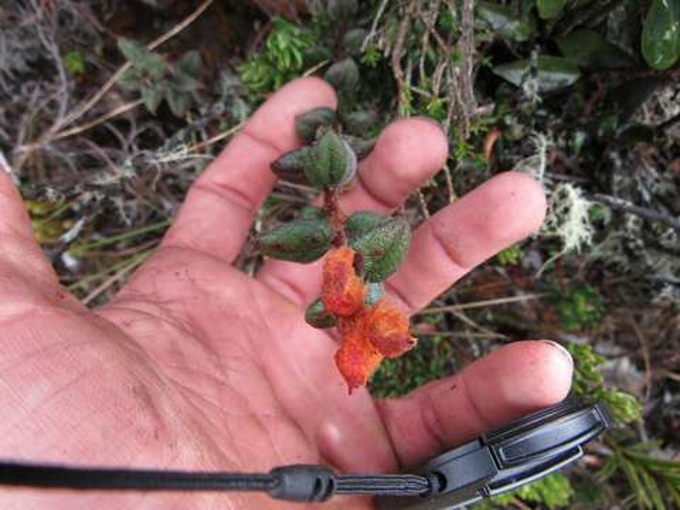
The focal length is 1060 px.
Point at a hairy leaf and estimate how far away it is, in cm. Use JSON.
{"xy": [298, 241], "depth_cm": 27.3}
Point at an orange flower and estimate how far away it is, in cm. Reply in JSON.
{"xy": [356, 354], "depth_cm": 25.2}
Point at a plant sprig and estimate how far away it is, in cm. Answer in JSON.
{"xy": [343, 244], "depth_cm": 27.6}
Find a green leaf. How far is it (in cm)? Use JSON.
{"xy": [544, 75], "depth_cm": 31.0}
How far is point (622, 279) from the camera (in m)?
0.347
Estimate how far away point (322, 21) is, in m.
0.329
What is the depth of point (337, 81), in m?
0.321
